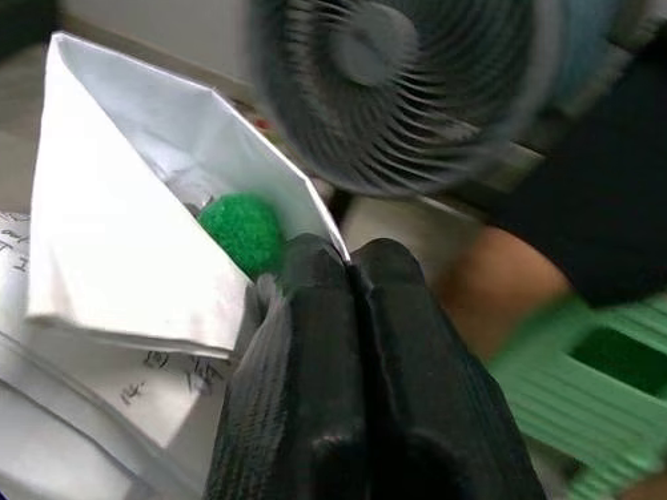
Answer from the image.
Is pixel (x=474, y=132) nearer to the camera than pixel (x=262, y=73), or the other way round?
pixel (x=474, y=132)

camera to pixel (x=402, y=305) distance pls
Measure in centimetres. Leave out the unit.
7.1

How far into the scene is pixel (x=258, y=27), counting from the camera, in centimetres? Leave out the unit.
46.9

